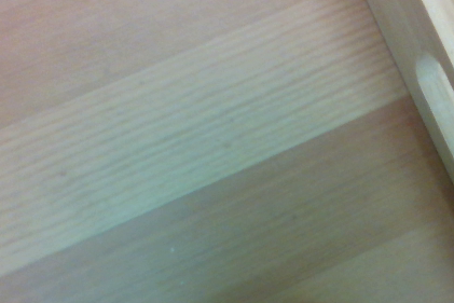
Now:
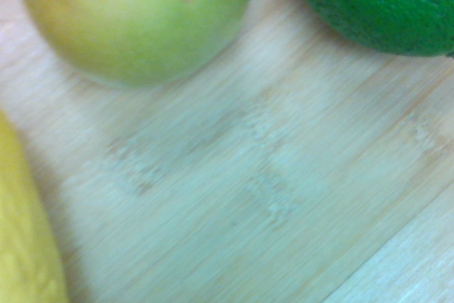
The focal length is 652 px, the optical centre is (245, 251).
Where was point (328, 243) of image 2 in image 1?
out of view
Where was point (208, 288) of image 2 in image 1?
out of view
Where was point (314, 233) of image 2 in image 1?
out of view
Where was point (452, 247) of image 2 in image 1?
out of view
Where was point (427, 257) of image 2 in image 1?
out of view
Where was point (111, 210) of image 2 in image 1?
out of view
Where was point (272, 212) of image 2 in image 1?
out of view
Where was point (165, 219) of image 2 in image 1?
out of view
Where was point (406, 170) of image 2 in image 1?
out of view
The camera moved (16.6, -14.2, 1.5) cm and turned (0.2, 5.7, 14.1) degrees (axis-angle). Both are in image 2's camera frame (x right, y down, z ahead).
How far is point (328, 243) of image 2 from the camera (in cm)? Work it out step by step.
Match in image 1: out of view, so can't triangulate
Estimated depth ≈ 25.5 cm
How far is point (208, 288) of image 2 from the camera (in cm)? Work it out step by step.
Match in image 1: out of view, so can't triangulate
Estimated depth ≈ 24.6 cm
